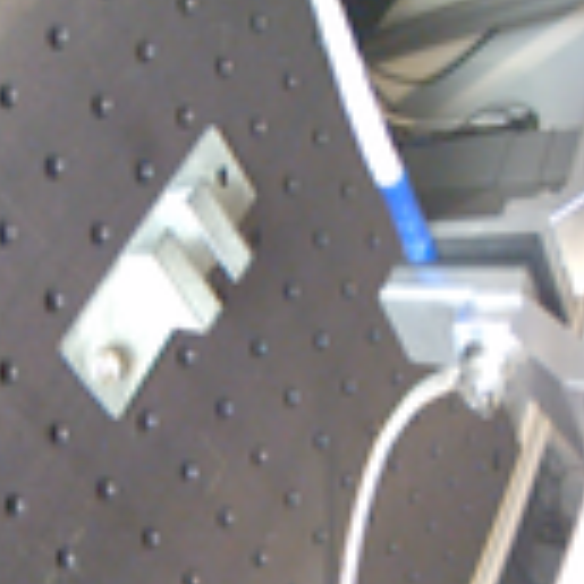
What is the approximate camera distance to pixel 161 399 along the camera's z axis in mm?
221

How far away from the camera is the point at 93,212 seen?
202 mm

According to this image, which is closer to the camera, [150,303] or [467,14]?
[150,303]

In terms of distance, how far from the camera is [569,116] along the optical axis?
1.048 m

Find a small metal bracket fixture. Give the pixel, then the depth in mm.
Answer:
[167, 269], 193 mm

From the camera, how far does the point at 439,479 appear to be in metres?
0.331

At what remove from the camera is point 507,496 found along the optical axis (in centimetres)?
38.8

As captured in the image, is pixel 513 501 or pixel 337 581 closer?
pixel 337 581

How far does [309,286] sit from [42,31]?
0.456ft

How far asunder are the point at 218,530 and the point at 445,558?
0.543 feet

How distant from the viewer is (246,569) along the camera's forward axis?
248mm

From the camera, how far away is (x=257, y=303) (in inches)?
9.79

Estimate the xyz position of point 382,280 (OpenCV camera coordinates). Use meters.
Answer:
(0.045, -0.004, 0.296)

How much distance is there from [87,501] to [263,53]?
0.154 m

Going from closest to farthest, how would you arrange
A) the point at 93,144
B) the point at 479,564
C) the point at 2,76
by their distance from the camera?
the point at 2,76 → the point at 93,144 → the point at 479,564

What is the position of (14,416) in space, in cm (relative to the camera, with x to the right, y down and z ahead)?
(-9.4, 3.2, 18.5)

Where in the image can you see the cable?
[354,53]

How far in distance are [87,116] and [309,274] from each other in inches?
4.38

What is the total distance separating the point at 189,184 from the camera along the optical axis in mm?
223
